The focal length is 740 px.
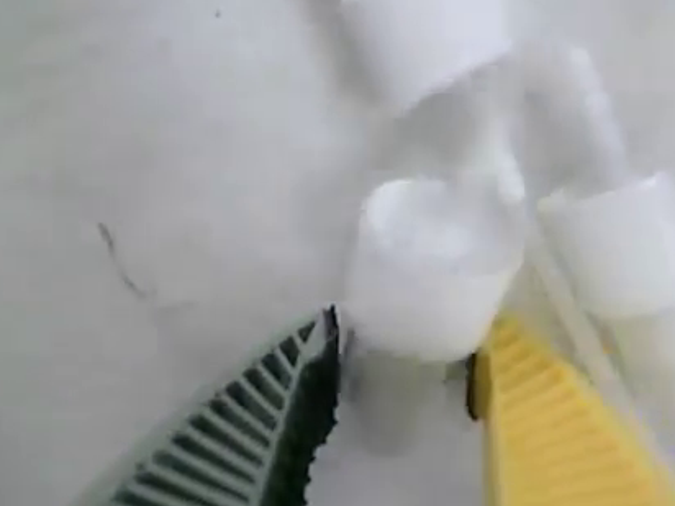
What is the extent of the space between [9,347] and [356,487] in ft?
0.249

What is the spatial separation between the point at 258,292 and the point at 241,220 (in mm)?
14

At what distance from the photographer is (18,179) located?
0.466ft

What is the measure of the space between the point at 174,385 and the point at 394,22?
8.4cm

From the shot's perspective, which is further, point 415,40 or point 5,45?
point 5,45

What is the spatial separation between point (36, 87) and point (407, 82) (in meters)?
0.068

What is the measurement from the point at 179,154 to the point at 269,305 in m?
0.032

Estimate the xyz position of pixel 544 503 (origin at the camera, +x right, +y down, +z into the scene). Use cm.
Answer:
(2.6, 3.2, 9.4)

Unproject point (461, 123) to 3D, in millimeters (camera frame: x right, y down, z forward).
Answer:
(21, -22, 122)

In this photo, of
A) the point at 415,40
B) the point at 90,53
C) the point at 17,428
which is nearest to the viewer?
the point at 415,40

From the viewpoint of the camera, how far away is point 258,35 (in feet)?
0.404

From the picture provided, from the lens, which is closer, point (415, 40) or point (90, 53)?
point (415, 40)

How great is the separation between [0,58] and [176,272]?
1.89 inches

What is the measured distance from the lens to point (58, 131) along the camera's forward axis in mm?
136

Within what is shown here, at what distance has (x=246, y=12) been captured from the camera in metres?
0.122

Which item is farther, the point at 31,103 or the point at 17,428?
the point at 17,428

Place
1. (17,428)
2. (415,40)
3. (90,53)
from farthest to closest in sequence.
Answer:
1. (17,428)
2. (90,53)
3. (415,40)

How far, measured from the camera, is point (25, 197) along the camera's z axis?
0.144 meters

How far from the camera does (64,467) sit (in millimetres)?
162

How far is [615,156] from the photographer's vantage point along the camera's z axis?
120 millimetres

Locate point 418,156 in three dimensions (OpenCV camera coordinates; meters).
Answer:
(0.014, -0.016, 0.124)

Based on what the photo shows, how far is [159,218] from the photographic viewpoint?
0.455 feet

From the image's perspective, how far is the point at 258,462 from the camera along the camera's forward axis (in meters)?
0.100
